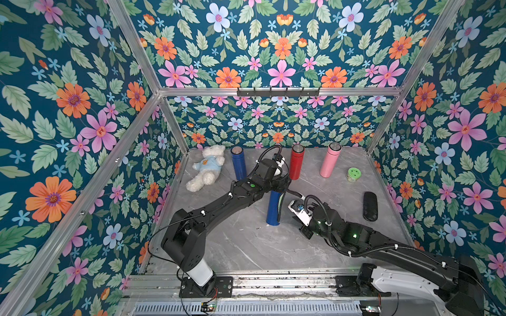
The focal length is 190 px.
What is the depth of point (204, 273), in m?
0.60
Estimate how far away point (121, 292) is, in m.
0.74
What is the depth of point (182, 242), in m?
0.47
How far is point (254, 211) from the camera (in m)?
0.96
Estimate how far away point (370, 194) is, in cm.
100.4
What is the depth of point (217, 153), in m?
1.09
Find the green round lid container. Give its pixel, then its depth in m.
(353, 173), 1.045 m
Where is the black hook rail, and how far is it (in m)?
(254, 93), 0.936 m
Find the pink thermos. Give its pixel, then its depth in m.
(334, 148), 0.933 m
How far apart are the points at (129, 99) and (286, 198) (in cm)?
74.7
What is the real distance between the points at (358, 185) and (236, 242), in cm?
70.8
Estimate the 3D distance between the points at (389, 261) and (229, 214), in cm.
43.8
